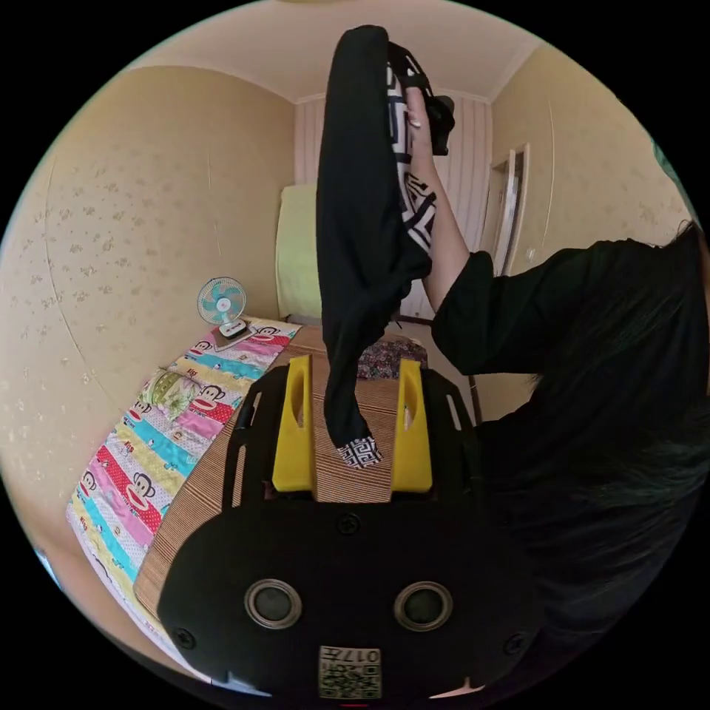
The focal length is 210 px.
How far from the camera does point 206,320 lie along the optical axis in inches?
49.57

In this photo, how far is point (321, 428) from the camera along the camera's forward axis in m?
0.842

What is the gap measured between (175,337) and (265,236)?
139.9cm

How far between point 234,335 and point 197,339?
0.338m

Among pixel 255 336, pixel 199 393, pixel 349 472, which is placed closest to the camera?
pixel 349 472

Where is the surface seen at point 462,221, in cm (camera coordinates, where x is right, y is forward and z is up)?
(111.0, 176.9, 149.1)

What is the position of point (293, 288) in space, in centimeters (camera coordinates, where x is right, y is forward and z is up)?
(-76.1, 227.7, 84.7)

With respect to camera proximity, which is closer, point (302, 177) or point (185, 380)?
point (185, 380)

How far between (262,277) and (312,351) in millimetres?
1352

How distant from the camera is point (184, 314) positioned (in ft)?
3.970

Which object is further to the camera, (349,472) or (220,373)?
(220,373)

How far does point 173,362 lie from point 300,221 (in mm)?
1827

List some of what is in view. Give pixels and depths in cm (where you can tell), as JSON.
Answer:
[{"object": "colourful cartoon sheet", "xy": [147, 451]}, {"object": "black long sleeve", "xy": [355, 222]}, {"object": "woven mat", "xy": [214, 474], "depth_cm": 66.6}, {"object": "door", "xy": [510, 214], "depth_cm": 112.9}, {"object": "small fan", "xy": [222, 303], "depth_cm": 126.4}]

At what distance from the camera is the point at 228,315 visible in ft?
4.429

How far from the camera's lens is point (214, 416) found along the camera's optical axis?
900mm

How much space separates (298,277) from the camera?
86.54 inches

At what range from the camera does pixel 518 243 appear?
1122 mm

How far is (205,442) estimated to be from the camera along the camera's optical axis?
2.560ft
